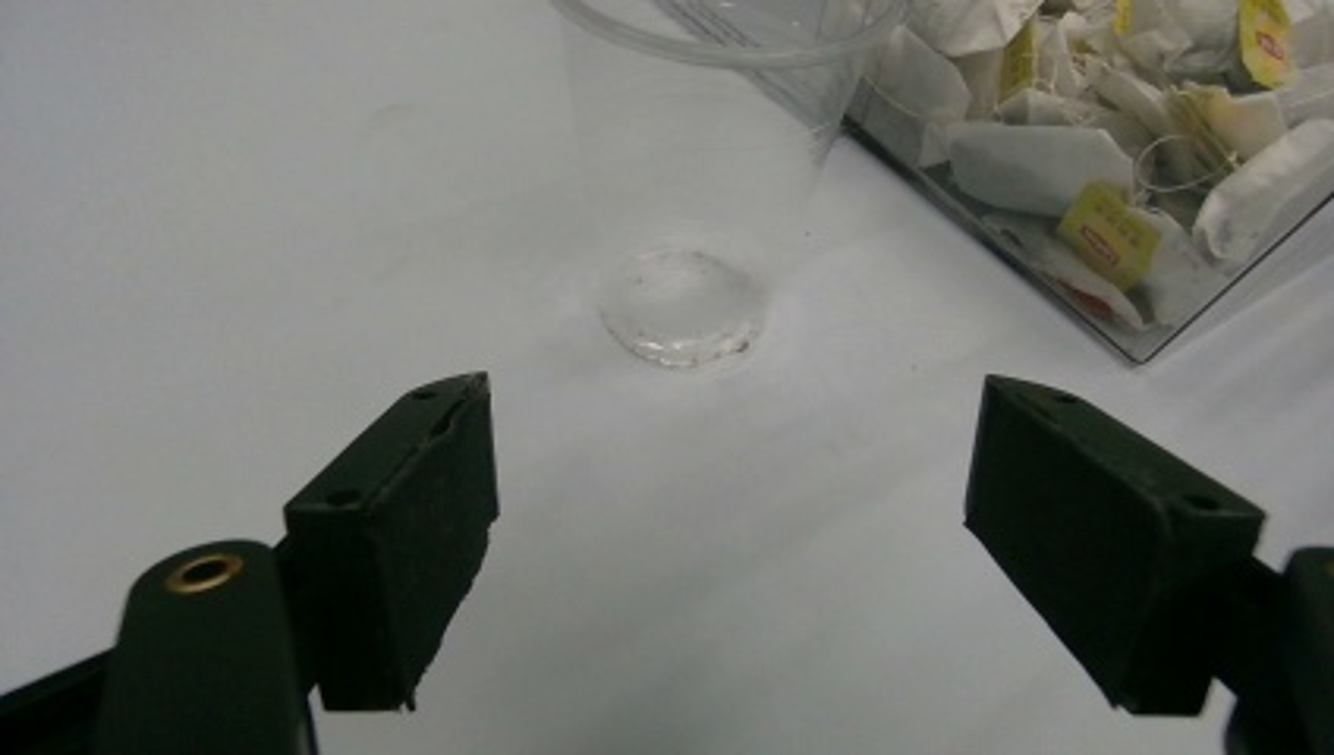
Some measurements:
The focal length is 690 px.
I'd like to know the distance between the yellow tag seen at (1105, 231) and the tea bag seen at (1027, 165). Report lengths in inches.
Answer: That's roughly 1.2 in.
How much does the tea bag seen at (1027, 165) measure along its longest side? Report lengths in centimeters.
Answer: I'd put the tea bag seen at (1027, 165) at 5.5 cm.
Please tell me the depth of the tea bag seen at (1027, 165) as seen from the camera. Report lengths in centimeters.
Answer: The camera is 20.6 cm from the tea bag seen at (1027, 165).
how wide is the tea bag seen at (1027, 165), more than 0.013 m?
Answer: yes
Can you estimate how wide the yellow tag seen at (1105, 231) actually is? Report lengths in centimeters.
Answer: About 1.8 cm across.
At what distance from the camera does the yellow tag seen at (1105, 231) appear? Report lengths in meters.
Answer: 0.195 m.
